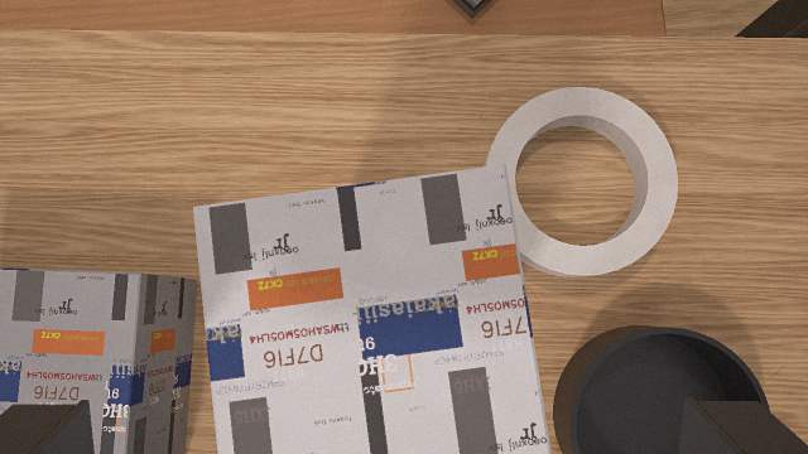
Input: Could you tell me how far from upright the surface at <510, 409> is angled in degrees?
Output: 90
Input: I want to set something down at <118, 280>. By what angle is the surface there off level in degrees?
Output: 1
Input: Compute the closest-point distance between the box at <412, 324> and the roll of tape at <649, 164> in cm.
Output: 3
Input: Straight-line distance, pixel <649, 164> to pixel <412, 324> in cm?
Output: 27
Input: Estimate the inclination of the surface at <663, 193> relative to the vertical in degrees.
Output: 90
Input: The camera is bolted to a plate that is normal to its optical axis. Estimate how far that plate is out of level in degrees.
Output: 7
